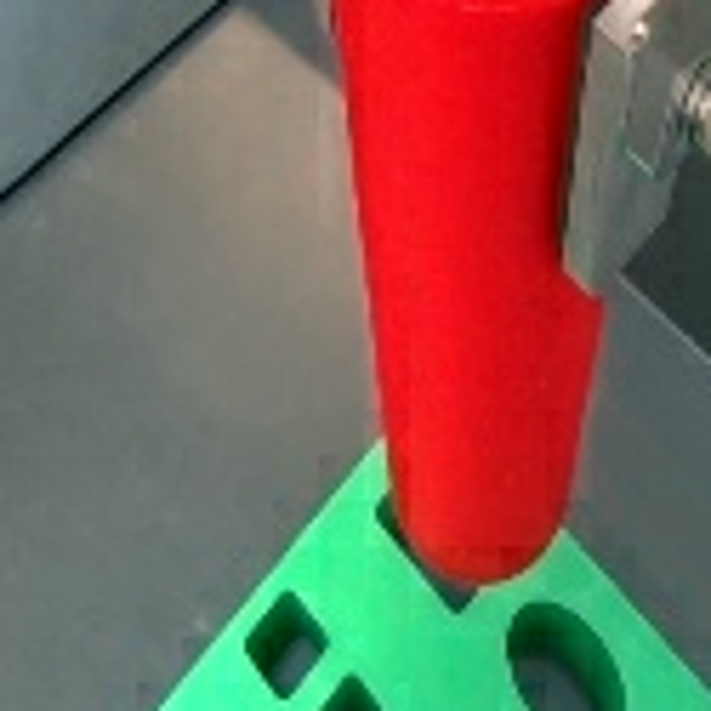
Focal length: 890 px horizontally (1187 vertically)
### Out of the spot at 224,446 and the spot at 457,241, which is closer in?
spot at 457,241

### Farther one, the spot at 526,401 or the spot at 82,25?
spot at 82,25

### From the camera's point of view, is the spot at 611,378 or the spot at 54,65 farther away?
spot at 54,65

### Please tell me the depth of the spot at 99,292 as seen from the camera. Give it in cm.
51.2

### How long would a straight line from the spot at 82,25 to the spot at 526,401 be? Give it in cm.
46.0

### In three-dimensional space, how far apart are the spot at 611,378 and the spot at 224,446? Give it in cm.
20.7

